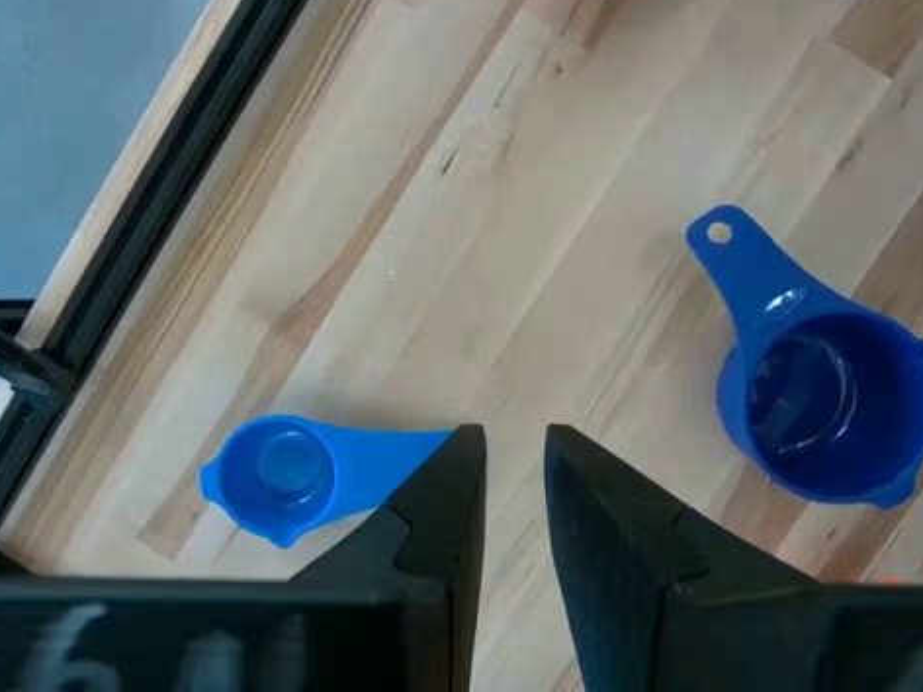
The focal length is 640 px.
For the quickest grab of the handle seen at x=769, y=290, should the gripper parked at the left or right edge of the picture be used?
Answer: right
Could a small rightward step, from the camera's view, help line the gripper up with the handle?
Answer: yes
